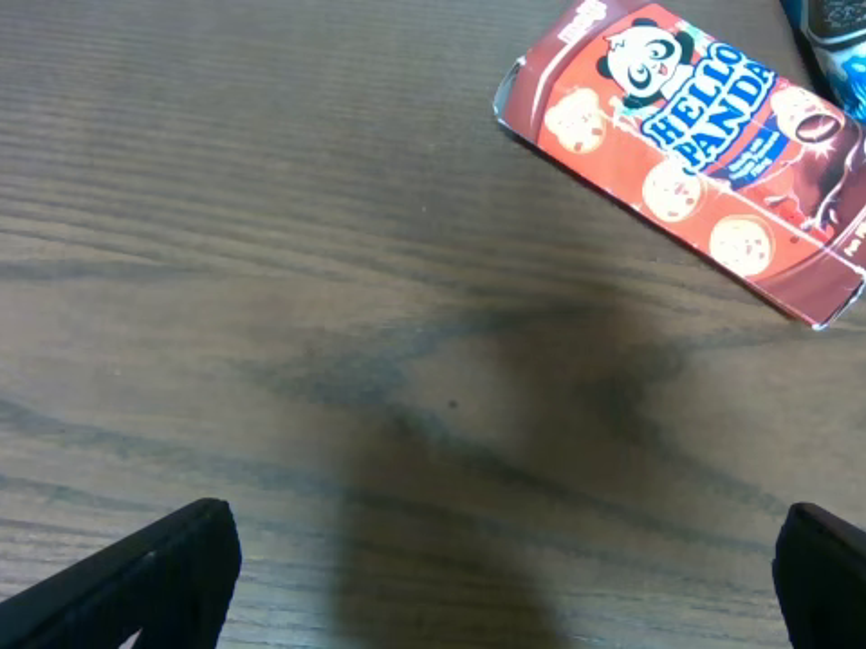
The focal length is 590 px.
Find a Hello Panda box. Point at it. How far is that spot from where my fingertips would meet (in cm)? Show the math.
Where the fingertips would meet: at (497, 533), depth ≈ 9.5 cm
Hello Panda box: at (715, 154), depth ≈ 19.8 cm
Ahead = object depth − fingertip depth = 19.8 − 9.5 = 10.3 cm
Right of the fingertips ≈ 7.3 cm
Down from the fingertips ≈ -9.2 cm
Straight-line distance = √(ahead² + right² + down²) = √(10.3² + 7.3² + (-9.2)²) = 15.6 cm
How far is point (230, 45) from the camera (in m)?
0.256
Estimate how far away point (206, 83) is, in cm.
24.8
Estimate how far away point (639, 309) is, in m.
0.218
